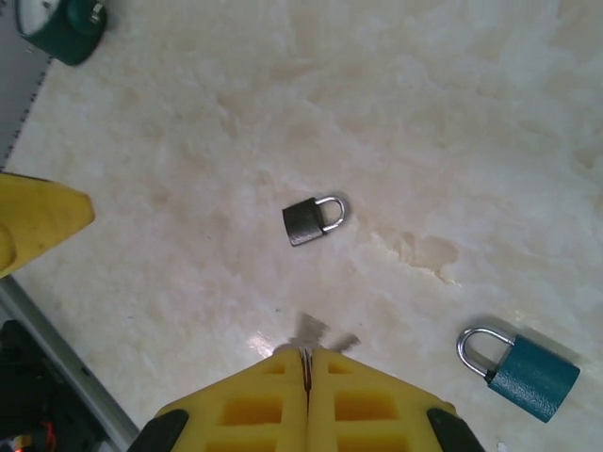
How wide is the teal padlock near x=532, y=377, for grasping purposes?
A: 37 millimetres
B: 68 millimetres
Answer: A: 37 millimetres
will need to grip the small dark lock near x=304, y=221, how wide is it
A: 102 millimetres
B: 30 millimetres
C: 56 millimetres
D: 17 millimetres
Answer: B: 30 millimetres
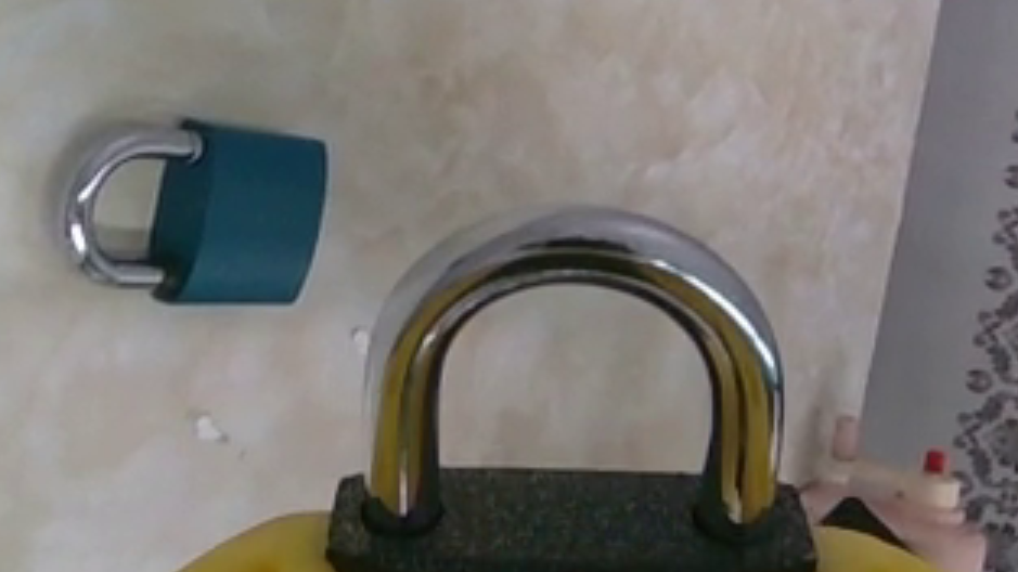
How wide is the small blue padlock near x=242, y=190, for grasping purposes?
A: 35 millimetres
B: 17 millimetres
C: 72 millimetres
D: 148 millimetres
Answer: A: 35 millimetres
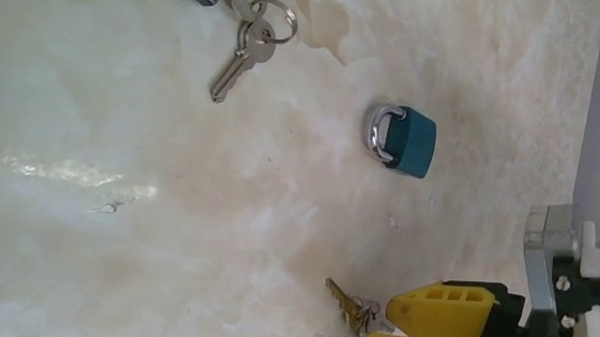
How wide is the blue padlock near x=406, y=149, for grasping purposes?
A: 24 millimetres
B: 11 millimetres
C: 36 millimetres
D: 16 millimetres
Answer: C: 36 millimetres
